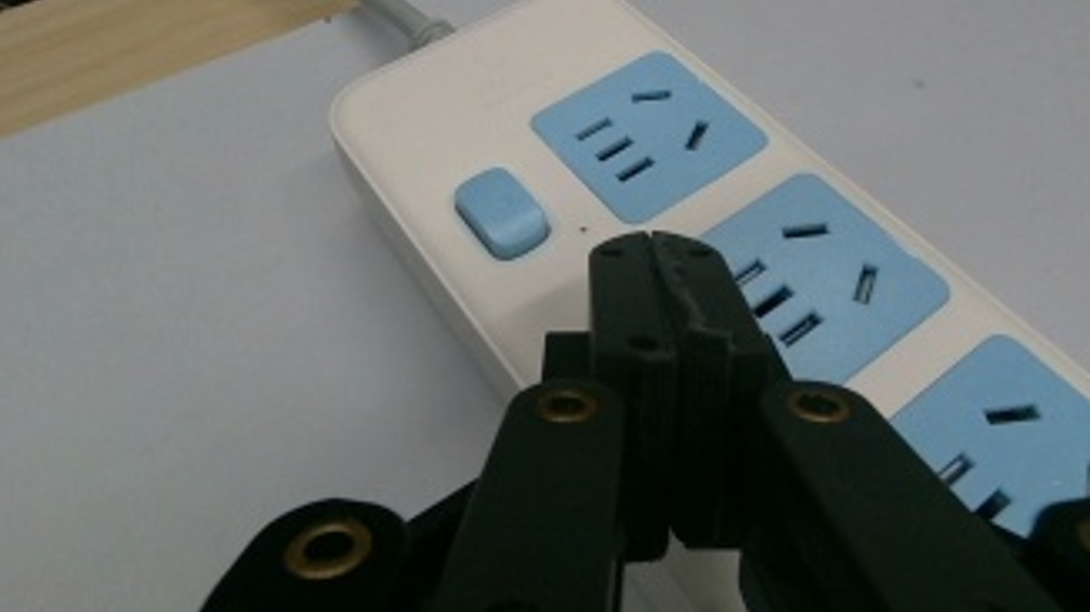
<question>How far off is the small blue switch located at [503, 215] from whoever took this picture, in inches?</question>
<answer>about 5.0 in</answer>
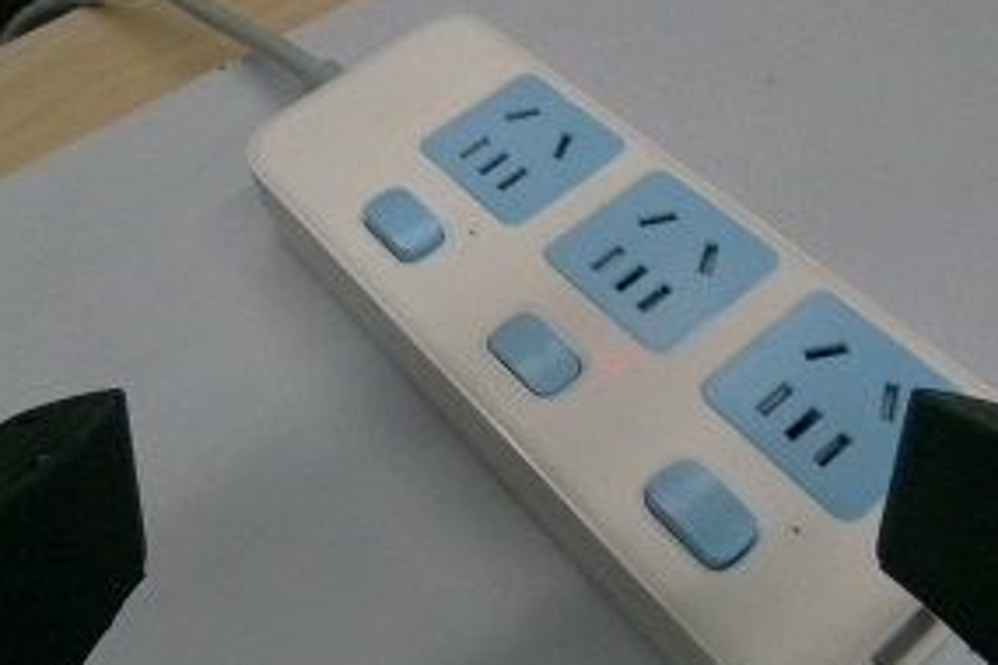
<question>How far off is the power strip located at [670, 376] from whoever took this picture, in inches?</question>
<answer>about 5.4 in</answer>
